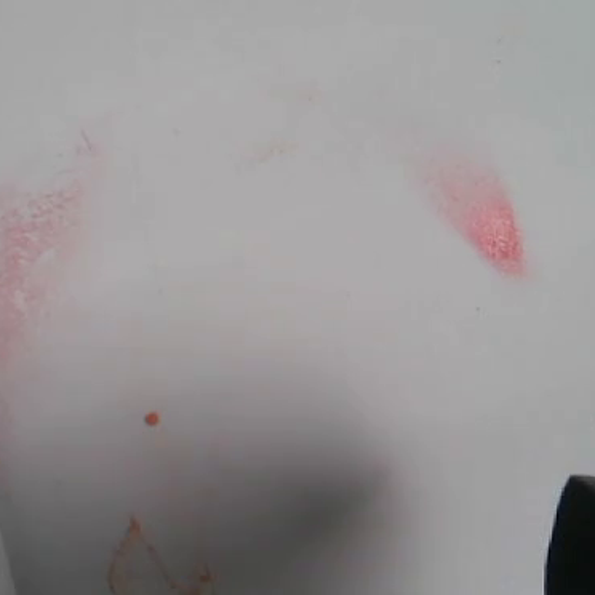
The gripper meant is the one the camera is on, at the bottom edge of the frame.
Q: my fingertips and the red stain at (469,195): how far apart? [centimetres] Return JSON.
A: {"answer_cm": 9.6}
